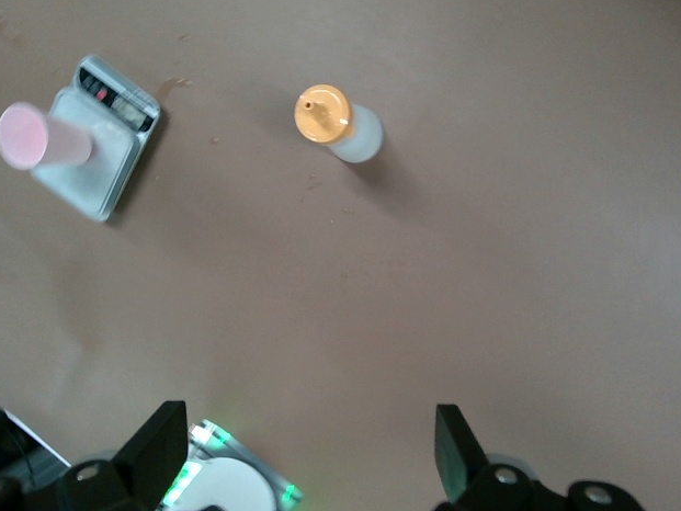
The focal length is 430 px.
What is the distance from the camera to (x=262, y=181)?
59.0 centimetres

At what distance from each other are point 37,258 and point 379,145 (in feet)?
1.956

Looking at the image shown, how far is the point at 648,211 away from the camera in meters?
0.482

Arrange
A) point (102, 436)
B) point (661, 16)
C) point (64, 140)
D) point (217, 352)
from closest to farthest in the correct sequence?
point (661, 16), point (64, 140), point (217, 352), point (102, 436)

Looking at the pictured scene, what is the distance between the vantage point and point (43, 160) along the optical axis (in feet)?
1.747

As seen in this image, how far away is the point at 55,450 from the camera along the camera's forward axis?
76.1 centimetres

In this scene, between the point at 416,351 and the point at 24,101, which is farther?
the point at 24,101

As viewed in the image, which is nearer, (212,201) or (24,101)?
(212,201)

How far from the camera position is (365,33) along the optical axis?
528mm

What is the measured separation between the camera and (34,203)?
2.262 feet

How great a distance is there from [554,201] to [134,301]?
2.039 ft

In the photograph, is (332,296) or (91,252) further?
(91,252)

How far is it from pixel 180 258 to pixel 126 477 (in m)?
0.561

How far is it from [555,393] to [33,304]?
2.713 ft

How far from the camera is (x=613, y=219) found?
49.2 cm

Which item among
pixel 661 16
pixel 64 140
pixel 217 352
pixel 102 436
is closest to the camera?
pixel 661 16

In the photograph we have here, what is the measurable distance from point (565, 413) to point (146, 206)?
0.653m

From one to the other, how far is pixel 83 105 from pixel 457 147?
1.712 feet

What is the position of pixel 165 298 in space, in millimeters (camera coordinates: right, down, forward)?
(-272, 67, 656)

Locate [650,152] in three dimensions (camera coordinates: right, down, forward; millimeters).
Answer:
(350, -116, 473)

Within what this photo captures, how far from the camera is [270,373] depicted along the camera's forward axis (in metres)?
0.632

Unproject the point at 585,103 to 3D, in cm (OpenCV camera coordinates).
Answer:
(28.0, -17.4, 48.2)

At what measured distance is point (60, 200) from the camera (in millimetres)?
676
